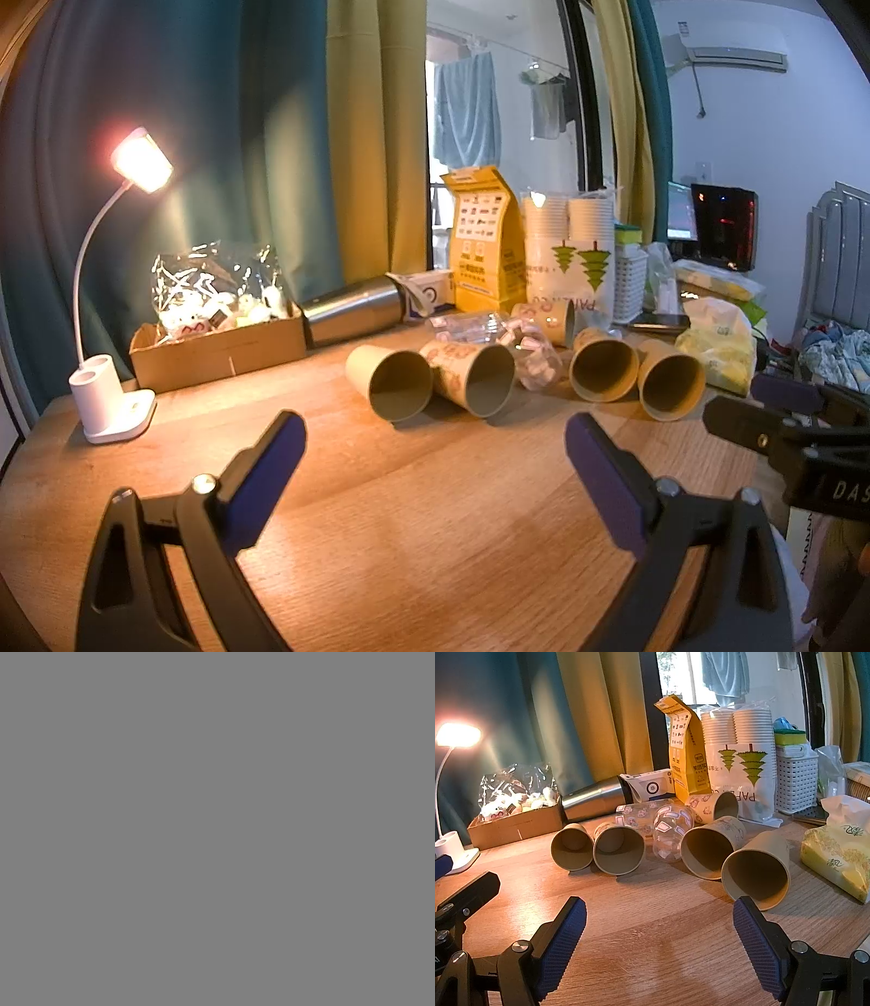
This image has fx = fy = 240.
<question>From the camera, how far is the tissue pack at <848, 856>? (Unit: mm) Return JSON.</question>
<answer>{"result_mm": 208}</answer>
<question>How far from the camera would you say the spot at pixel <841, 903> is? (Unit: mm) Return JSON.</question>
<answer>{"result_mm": 196}</answer>
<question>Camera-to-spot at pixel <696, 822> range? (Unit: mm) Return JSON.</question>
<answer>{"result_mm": 442}</answer>
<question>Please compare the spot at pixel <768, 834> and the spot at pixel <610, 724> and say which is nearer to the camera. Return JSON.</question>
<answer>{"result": "spot at pixel <768, 834>"}</answer>
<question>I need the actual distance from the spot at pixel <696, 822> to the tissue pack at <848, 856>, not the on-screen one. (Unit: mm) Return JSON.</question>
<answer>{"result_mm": 281}</answer>
